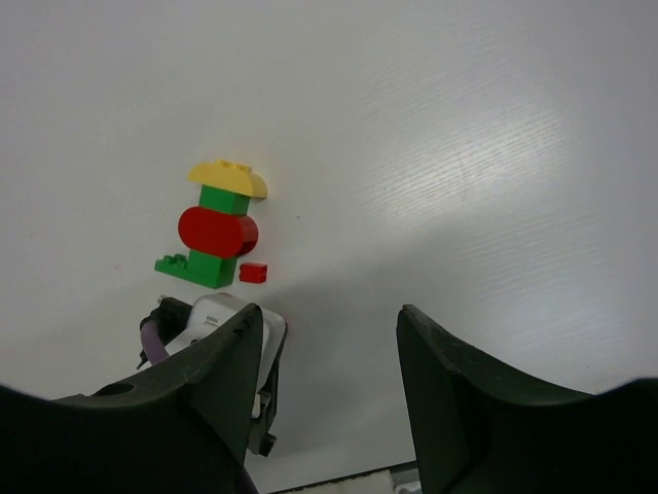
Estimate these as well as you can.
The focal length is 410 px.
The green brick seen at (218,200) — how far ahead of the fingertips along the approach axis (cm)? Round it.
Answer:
17 cm from the fingertips.
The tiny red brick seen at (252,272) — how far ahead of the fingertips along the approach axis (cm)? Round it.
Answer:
14 cm from the fingertips.
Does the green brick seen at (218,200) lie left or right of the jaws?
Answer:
I'd say left.
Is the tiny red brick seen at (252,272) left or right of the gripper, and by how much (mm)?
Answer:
67 mm to the left, roughly.
